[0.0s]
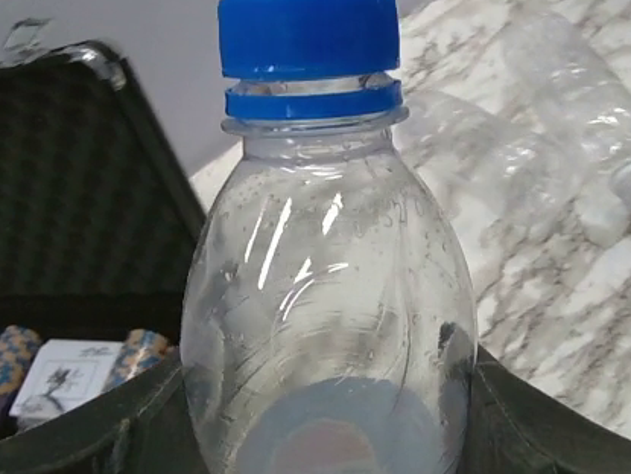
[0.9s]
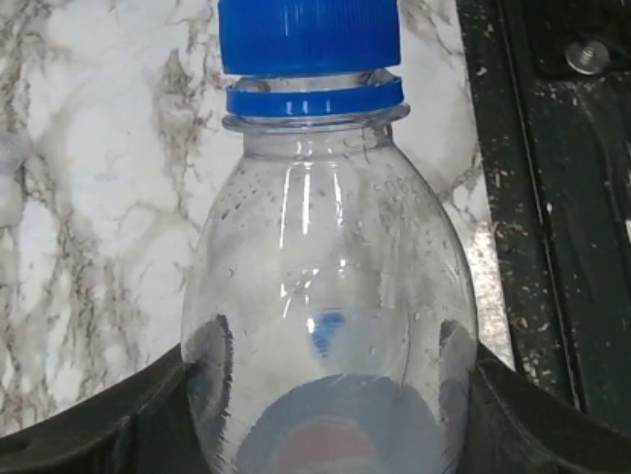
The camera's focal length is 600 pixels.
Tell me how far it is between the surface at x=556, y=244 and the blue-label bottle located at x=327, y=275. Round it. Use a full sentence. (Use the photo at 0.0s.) The distance separating the surface at x=556, y=244 and the blue-label bottle located at x=327, y=275 is roughly 0.37m.
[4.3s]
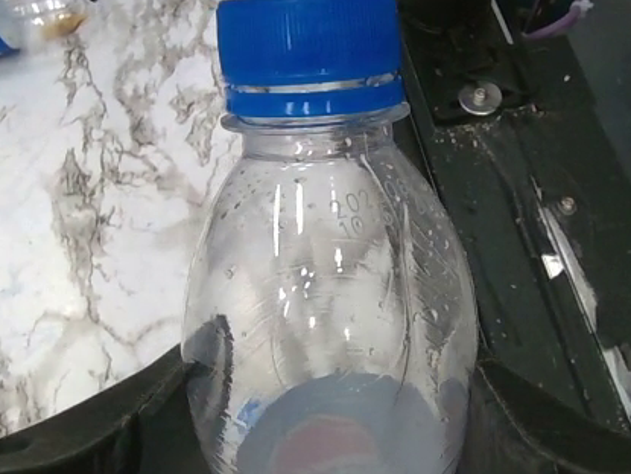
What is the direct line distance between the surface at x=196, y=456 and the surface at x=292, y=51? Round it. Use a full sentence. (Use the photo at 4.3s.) The distance separating the surface at x=196, y=456 and the surface at x=292, y=51 is roughly 0.08m.
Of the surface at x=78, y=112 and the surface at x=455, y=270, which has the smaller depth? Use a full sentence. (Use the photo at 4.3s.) Weighing the surface at x=78, y=112 against the surface at x=455, y=270 for camera distance, the nearer is the surface at x=455, y=270.
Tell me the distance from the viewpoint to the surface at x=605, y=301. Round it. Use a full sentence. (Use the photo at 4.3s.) The range from the camera to the surface at x=605, y=301 is 0.34m.
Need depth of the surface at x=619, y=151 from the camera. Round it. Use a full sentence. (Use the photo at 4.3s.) The distance between the lens and the surface at x=619, y=151 is 0.39m.
